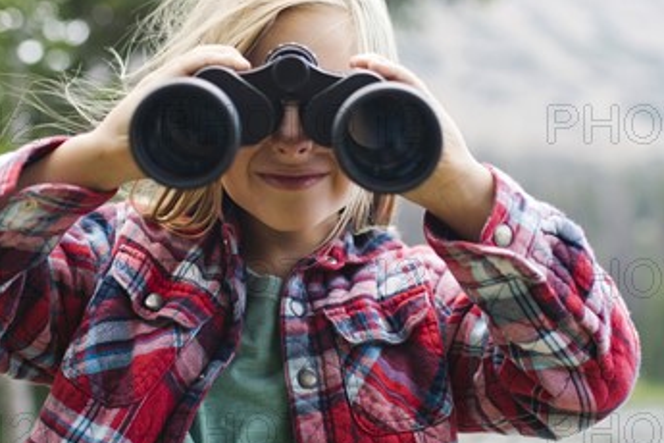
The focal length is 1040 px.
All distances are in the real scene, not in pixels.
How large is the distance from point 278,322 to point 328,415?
133 millimetres

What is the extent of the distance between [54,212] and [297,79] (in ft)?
0.96

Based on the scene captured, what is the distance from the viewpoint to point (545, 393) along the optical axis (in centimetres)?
113

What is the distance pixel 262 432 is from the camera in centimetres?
120

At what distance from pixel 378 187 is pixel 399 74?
0.46 ft

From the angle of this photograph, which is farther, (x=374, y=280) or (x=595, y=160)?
(x=595, y=160)

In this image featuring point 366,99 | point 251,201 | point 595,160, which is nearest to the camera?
point 366,99

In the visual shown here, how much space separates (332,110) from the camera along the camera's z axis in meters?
1.11

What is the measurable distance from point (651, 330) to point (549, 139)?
62 cm

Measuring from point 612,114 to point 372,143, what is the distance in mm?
1416

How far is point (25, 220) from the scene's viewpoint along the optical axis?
1.08m

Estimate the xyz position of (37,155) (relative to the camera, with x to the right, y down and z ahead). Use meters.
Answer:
(-0.32, -0.07, 1.12)

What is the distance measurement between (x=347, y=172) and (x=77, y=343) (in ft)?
1.22

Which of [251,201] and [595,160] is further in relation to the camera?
[595,160]

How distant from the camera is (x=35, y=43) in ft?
14.2

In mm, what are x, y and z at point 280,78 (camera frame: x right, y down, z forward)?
(-56, -156, 1125)

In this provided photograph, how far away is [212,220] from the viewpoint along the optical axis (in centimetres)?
127

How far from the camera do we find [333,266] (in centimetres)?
128

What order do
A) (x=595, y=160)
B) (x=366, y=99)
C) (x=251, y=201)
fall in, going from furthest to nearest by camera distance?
(x=595, y=160) → (x=251, y=201) → (x=366, y=99)

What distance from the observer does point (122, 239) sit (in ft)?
4.07

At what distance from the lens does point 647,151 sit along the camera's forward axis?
3925mm

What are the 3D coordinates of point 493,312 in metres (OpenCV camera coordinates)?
(0.17, 0.10, 1.09)

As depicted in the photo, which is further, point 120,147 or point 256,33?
point 256,33
